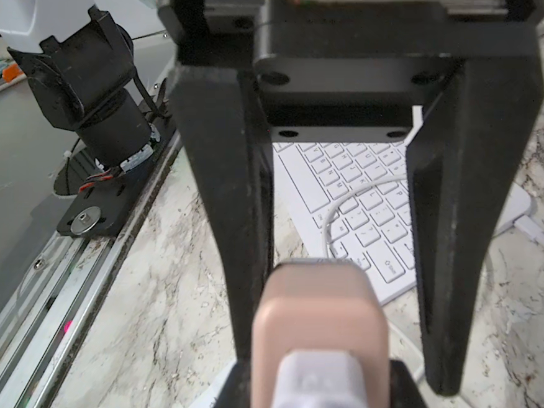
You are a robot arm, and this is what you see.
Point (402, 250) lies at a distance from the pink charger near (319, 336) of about 21.9 cm.
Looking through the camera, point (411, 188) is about 13.5 cm away.
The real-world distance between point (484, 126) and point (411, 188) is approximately 4.6 cm.
